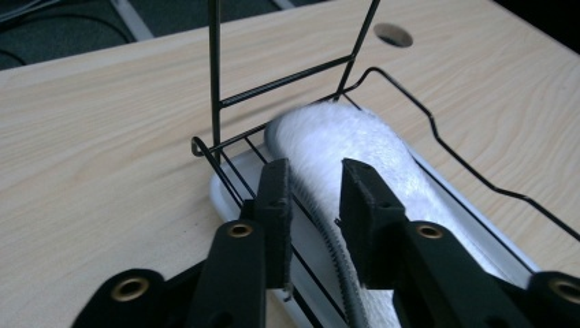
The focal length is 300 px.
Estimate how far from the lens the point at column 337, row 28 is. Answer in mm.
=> Approximately 334 millimeters.
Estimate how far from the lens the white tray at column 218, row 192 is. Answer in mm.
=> Approximately 167 millimeters.
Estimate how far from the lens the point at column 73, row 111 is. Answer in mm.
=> Approximately 207 millimeters.
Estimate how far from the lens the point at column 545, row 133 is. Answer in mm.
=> Approximately 300 millimeters.
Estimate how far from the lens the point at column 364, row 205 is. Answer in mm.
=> Approximately 80 millimeters.
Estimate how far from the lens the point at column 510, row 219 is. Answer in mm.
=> Approximately 228 millimeters.
